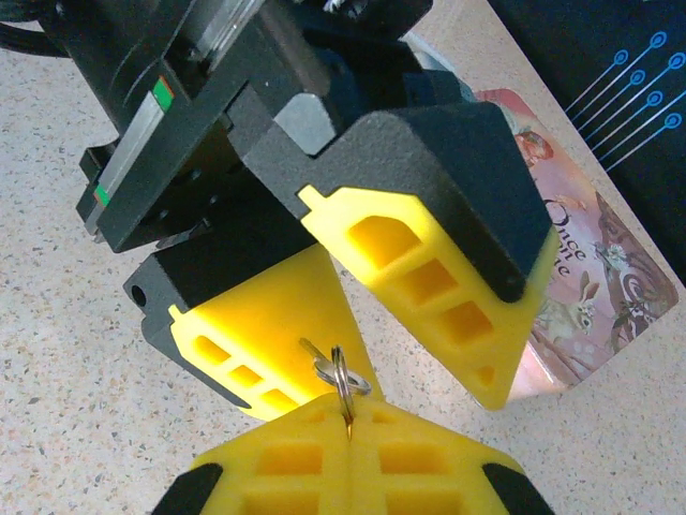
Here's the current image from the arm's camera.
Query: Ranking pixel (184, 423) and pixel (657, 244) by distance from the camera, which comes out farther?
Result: pixel (657, 244)
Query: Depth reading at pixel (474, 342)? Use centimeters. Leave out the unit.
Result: 7.9
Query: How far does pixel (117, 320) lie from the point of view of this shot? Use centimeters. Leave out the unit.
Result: 27.5
